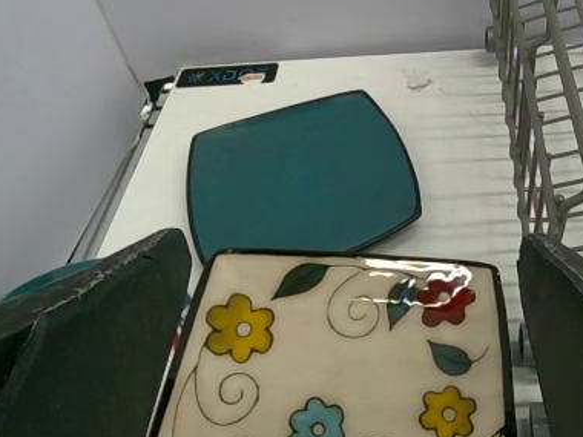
For the fingertips to be even with the teal square plate at (304, 180), the arm must advance 9.2 in.
Compared with the fingertips, the teal square plate at (304, 180) sits off to the side by 2.1 in to the left.
The lateral move that lines the hand up with the cream flowered square plate at (339, 404) is 0.6 in to the left.
